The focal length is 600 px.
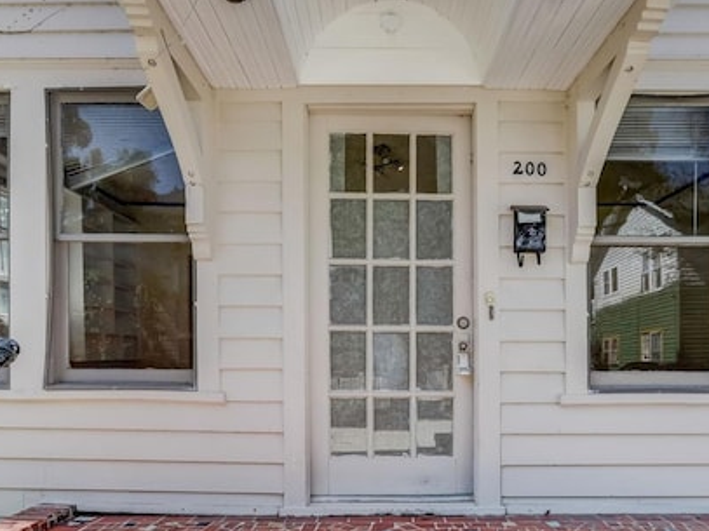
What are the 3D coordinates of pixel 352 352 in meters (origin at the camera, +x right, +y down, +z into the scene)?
(0.00, 0.44, 3.00)

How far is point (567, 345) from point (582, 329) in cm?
11

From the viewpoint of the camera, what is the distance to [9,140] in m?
3.10

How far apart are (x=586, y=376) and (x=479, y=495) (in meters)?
0.77

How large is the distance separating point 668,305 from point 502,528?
1362mm

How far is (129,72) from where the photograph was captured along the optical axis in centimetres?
305

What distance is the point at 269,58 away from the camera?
2669 millimetres

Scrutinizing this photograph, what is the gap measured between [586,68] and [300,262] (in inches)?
62.7

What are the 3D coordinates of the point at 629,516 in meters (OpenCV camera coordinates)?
(1.31, 1.19, 2.70)

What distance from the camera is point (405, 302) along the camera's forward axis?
9.84 feet

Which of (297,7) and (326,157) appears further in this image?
(326,157)

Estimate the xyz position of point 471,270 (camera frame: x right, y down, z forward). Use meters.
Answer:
(0.59, 0.03, 2.97)

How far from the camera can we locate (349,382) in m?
2.99

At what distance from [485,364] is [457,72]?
1424 mm

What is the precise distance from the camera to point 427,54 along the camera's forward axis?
9.59 ft

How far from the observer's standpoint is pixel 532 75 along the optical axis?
108 inches

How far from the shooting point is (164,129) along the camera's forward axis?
3073 millimetres

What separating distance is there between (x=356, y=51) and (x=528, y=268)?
4.42 ft

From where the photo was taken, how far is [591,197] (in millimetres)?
2766
